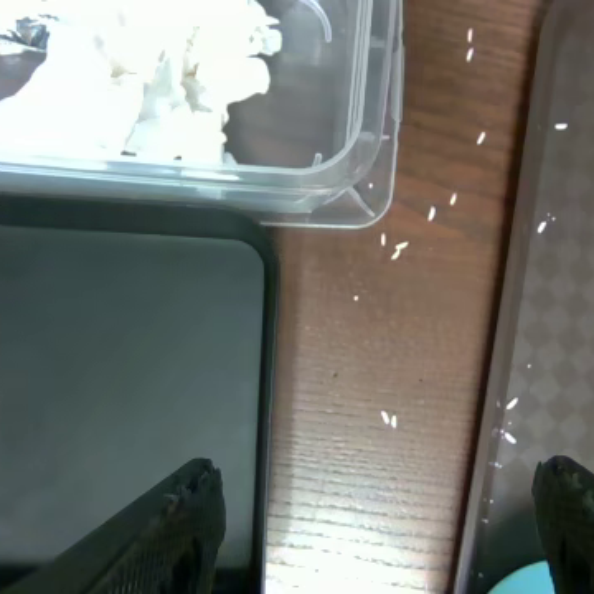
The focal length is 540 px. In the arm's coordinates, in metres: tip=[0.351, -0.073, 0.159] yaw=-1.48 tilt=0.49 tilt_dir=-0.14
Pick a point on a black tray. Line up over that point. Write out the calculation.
Black tray: pixel (65, 311)
Going straight down, the gripper lands at: (330, 372)
Offset right in the picture ≈ -0.122 m
Offset up in the picture ≈ 0.028 m
Picture right, in the arm's axes = (cos(yaw), sin(yaw)) = (cos(-1.48), sin(-1.48)) = (0.091, -0.996)
Picture up, in the arm's axes = (-sin(yaw), cos(yaw)) = (0.996, 0.091)
Move = offset right * picture right + offset up * picture up = -0.122 * (0.091, -0.996) + 0.028 * (0.996, 0.091) = (0.017, 0.124) m
New position = tip + move = (0.351, -0.073) + (0.017, 0.124) = (0.368, 0.051) m
Length of the move = sqrt(0.017^2 + 0.124^2) = 0.125 m
Lined up already (within 0.02 m)? 0.125 >= 0.02, so no
